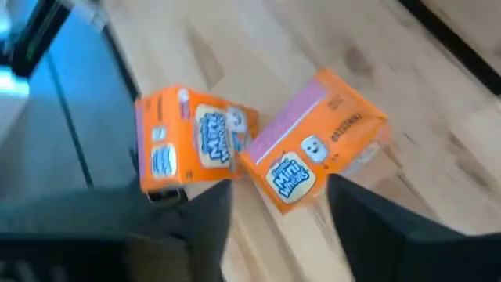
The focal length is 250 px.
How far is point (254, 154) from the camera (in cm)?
14.5
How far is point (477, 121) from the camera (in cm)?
19.1
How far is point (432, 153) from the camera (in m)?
0.203
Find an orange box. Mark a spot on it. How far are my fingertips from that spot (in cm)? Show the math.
Where the fingertips would meet: at (280, 184), depth ~ 10.9 cm
Orange box: at (326, 134), depth ~ 12.6 cm
Ahead = object depth - fingertip depth = 12.6 - 10.9 = 1.7 cm
Right of the fingertips ~ 2.4 cm
Down from the fingertips ~ -2.2 cm
Straight-line distance = sqrt(ahead**2 + right**2 + down**2) = sqrt(1.7**2 + 2.4**2 + (-2.2)**2) = 3.7 cm
